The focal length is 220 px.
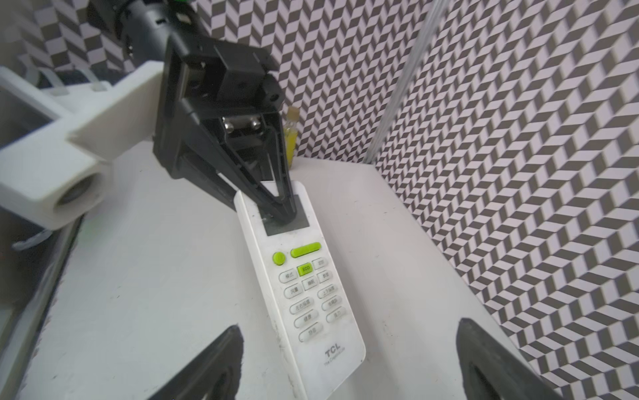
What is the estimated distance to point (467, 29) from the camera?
0.571 m

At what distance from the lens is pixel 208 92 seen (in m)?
0.135

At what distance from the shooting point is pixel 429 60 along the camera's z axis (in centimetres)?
66.8

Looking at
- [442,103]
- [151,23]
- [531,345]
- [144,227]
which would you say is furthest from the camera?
[442,103]

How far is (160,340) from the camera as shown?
26.8 cm

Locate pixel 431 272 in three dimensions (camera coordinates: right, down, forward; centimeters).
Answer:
(22.6, 14.5, 55.1)

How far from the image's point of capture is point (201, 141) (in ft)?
0.432

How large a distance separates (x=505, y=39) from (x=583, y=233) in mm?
415

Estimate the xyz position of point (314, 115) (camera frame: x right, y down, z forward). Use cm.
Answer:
(-7.8, -27.8, 69.4)

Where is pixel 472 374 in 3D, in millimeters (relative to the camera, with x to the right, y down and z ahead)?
(48, 57, 81)

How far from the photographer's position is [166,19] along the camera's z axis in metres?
0.144

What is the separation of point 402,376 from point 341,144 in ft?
2.176

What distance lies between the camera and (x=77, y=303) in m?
0.266

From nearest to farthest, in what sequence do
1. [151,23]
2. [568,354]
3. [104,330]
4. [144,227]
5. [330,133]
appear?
[151,23] → [104,330] → [144,227] → [568,354] → [330,133]

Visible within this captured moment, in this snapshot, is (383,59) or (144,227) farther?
(383,59)

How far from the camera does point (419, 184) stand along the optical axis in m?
0.689

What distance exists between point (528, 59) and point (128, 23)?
64.3 cm

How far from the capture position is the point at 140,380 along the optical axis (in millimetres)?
239

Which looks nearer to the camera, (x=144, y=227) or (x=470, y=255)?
(x=144, y=227)

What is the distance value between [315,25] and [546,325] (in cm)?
79.4

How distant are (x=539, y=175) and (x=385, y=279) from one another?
0.369 metres

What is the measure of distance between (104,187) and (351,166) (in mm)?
744
